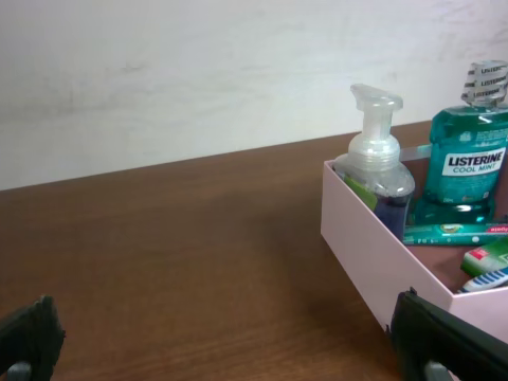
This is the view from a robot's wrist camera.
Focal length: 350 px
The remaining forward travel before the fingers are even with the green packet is 0.18m.
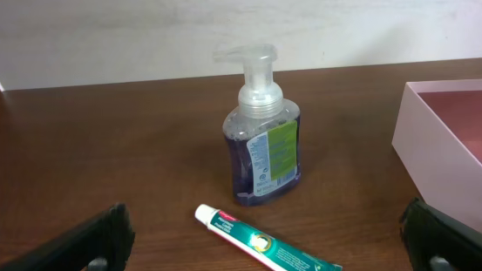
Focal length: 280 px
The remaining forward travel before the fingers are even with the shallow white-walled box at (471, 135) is 0.25m.
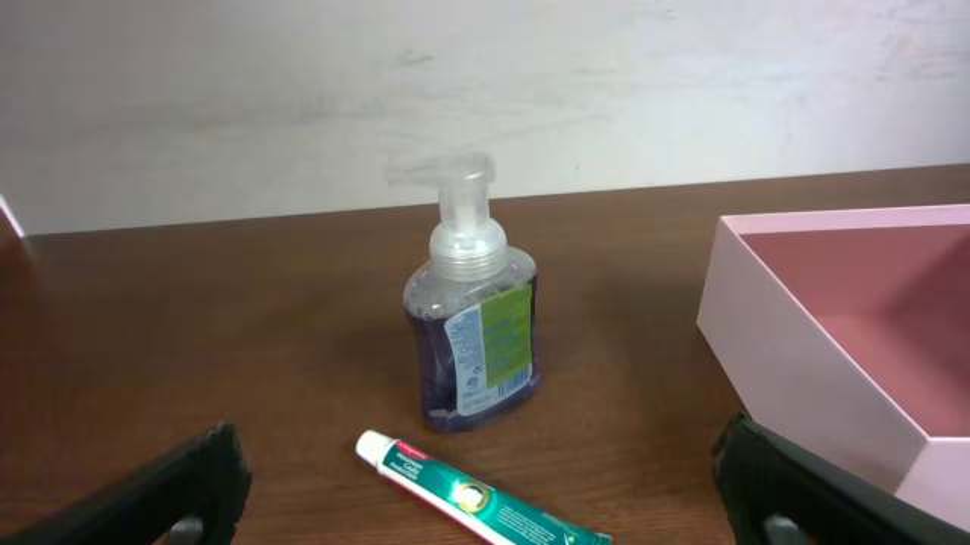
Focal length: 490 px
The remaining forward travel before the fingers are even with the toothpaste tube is 0.09m.
